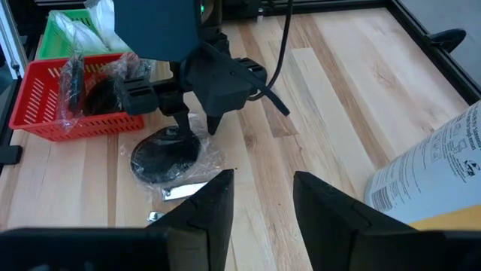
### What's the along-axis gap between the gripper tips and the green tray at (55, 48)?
29.9 centimeters ahead.

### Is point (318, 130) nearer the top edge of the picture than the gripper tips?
Yes.

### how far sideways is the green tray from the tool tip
Roughly 29.7 centimeters to the left.

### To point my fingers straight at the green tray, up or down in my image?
Direction: up.

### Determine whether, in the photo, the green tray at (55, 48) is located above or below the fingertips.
In the photo, the green tray at (55, 48) is above the fingertips.

